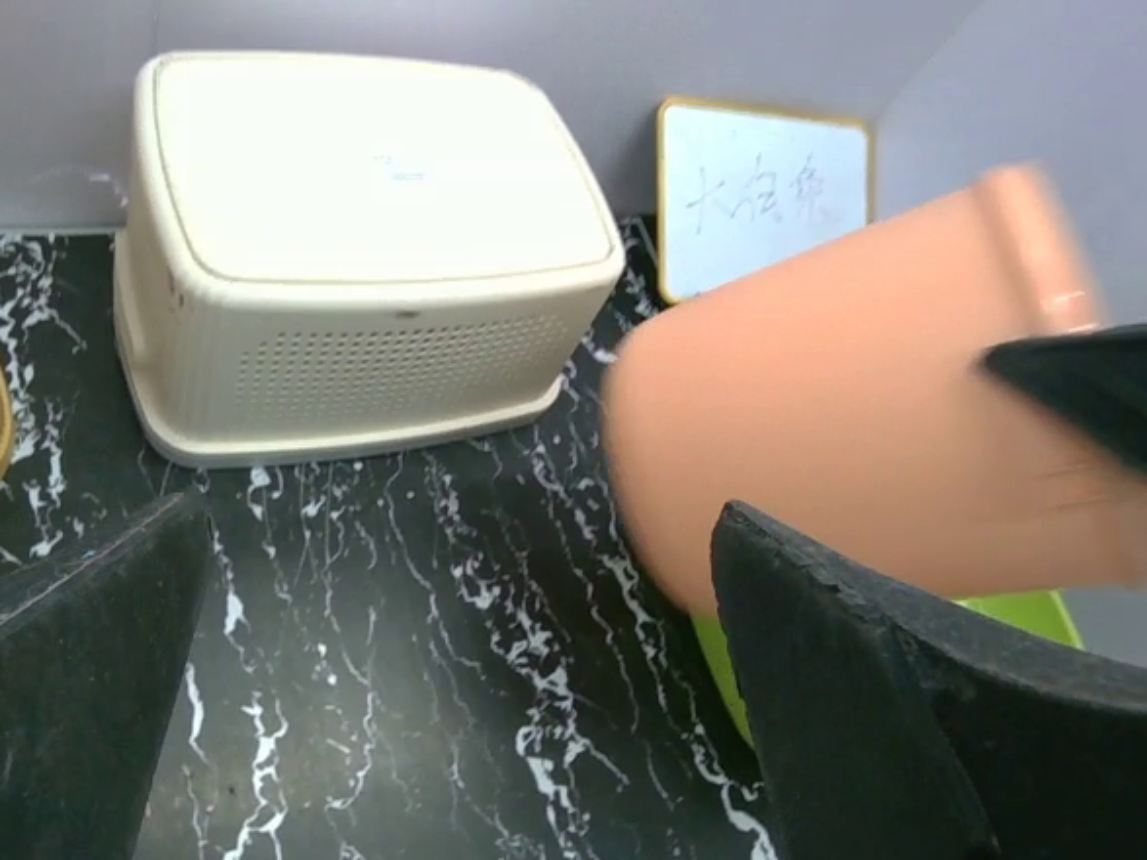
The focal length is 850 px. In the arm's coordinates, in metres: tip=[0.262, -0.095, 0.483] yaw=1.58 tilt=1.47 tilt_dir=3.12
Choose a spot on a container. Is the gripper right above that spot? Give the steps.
Container: at (849, 413)
Spot straight below the gripper: (207, 828)
Gap right in the image ≈ 0.248 m
Gap up in the image ≈ 0.159 m
Image right, in the arm's axes = (cos(yaw), sin(yaw)) = (cos(1.58), sin(1.58)) = (-0.009, 1.000)
Image up, in the arm's axes = (-sin(yaw), cos(yaw)) = (-1.000, -0.009)
Move = gap right * image right + gap up * image up = 0.248 * (-0.009, 1.000) + 0.159 * (-1.000, -0.009) = (-0.161, 0.247) m
Goal = tip + move = (0.262, -0.095) + (-0.161, 0.247) = (0.101, 0.152) m
Distance to move = sqrt((-0.161)^2 + 0.247^2) = 0.295 m
Lined up (within 0.02 m)? 0.295 >= 0.02, so no
